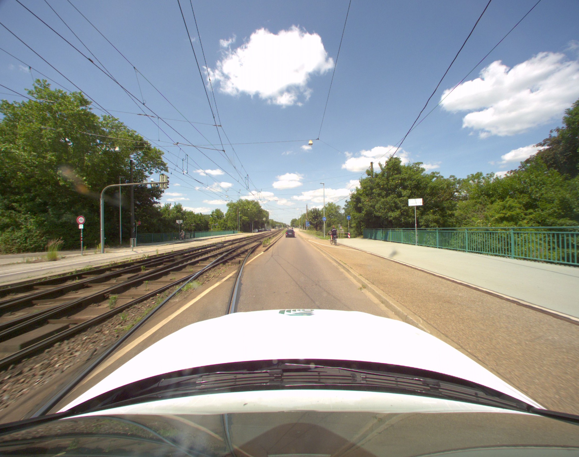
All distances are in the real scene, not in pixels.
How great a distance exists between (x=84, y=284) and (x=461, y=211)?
102 feet

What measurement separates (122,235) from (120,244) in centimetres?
225

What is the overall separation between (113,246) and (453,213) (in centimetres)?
3916

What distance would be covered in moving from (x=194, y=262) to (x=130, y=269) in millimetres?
2586

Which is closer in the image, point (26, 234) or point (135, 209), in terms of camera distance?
point (26, 234)

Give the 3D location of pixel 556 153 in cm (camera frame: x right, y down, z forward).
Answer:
(2425, -674, 2000)

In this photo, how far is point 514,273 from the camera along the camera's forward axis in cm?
660

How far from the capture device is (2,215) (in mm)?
22152

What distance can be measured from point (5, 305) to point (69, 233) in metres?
26.6

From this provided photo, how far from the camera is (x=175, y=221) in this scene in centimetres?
3994

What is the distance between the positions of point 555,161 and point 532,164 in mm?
9780

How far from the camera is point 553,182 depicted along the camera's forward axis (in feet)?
58.6

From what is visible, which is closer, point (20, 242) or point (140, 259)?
point (140, 259)

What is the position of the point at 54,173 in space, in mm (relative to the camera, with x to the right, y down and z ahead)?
(-24558, -5440, 22250)

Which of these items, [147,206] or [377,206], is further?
[147,206]

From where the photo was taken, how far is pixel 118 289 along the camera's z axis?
6009mm

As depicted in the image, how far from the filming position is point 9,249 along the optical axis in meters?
22.4

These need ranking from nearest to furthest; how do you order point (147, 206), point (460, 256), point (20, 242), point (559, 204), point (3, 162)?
point (460, 256), point (559, 204), point (3, 162), point (20, 242), point (147, 206)

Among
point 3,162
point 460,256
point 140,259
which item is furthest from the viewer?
point 3,162

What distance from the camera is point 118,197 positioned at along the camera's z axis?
3069 centimetres

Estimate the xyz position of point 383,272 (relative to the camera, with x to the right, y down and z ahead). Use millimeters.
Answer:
(2822, 1419, 6819)

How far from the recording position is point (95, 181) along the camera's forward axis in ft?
92.7

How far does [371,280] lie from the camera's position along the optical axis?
18.4 feet
